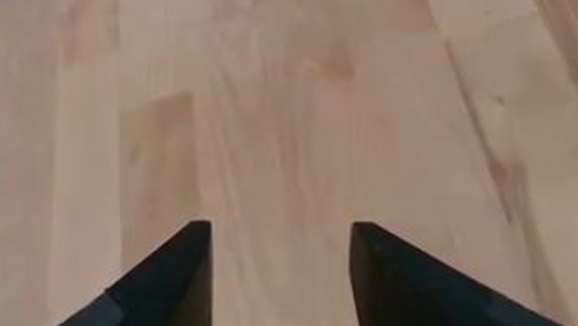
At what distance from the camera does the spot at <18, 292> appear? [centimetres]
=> 30.2
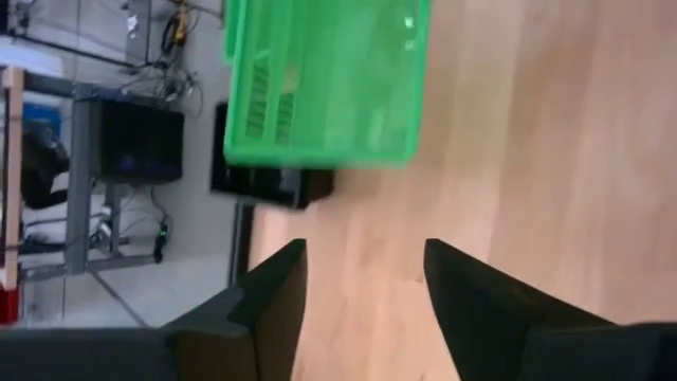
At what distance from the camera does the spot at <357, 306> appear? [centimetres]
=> 34.5
